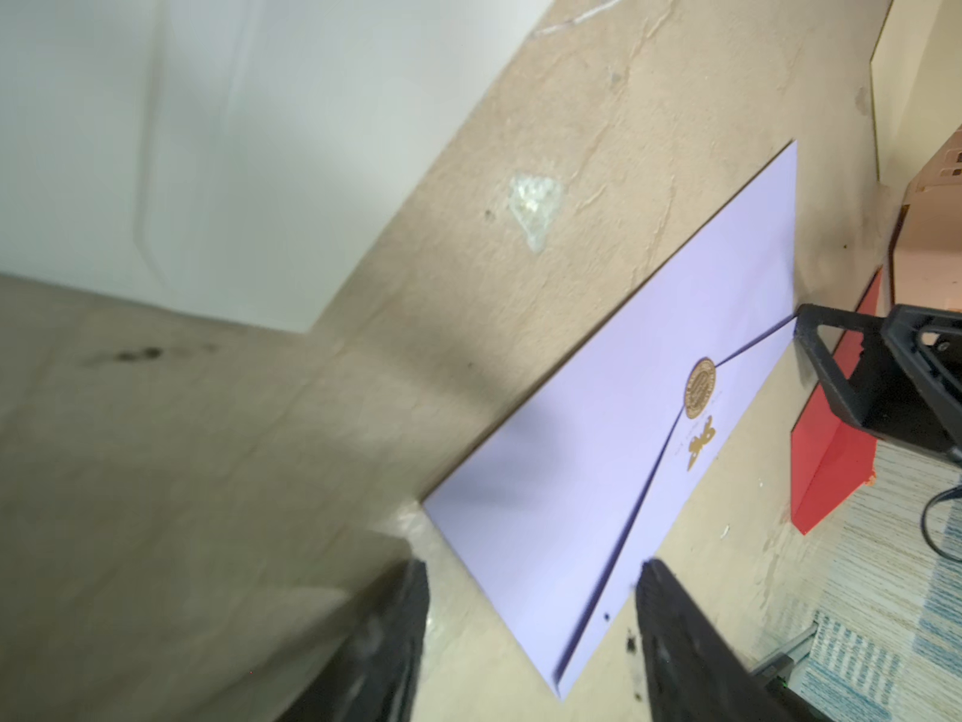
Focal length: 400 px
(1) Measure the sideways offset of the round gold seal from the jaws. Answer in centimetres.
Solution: From here, 7.2 cm right.
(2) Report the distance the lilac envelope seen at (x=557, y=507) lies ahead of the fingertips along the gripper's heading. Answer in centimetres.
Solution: 3.0 cm more.
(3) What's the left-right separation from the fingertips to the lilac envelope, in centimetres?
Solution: About 0.6 cm right.
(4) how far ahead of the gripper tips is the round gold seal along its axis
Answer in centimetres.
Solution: The round gold seal: 9.0 cm.
